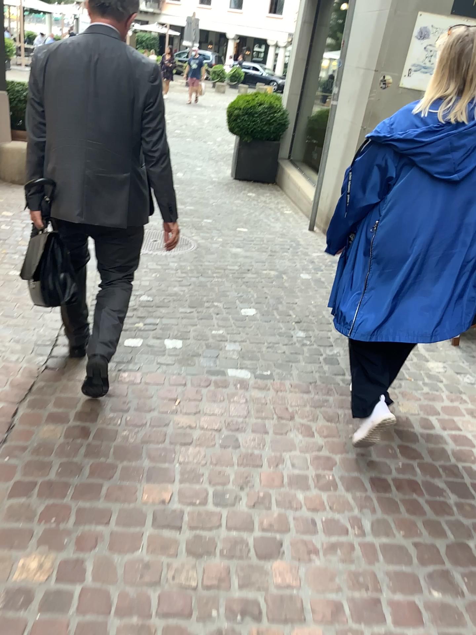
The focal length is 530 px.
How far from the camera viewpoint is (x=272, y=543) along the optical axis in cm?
166

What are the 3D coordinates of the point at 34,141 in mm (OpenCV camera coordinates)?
(-779, -651, 2031)

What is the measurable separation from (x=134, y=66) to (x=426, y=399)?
2013 mm

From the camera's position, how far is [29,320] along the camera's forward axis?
290cm

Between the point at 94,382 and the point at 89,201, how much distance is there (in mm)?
721

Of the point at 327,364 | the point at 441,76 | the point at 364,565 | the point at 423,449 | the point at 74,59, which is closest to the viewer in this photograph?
the point at 364,565

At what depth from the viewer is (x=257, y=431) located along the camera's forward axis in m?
2.21

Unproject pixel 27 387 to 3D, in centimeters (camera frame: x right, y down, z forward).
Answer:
(-92, 34, 232)

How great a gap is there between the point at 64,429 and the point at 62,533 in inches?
21.2

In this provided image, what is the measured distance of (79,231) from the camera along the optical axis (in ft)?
6.77

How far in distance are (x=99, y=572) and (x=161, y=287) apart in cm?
226

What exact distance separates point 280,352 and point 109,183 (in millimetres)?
1336

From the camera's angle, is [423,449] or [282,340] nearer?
[423,449]

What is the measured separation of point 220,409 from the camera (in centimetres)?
234

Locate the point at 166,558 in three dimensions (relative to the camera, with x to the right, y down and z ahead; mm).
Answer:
(-211, 734, 1566)

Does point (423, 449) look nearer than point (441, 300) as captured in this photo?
No

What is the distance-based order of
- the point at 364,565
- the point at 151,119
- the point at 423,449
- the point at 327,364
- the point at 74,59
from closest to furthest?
the point at 364,565 → the point at 74,59 → the point at 151,119 → the point at 423,449 → the point at 327,364

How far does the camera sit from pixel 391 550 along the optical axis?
1688 millimetres

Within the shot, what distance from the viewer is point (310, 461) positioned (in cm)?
206

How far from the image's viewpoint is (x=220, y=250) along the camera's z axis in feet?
14.5

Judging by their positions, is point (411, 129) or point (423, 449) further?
point (423, 449)

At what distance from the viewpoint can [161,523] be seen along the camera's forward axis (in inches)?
66.5

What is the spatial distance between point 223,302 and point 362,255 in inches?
62.2
